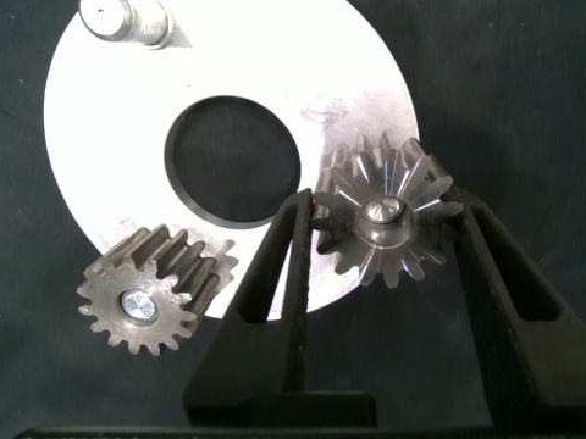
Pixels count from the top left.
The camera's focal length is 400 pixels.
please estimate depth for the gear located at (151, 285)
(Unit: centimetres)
13.2

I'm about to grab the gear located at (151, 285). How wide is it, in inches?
1.5

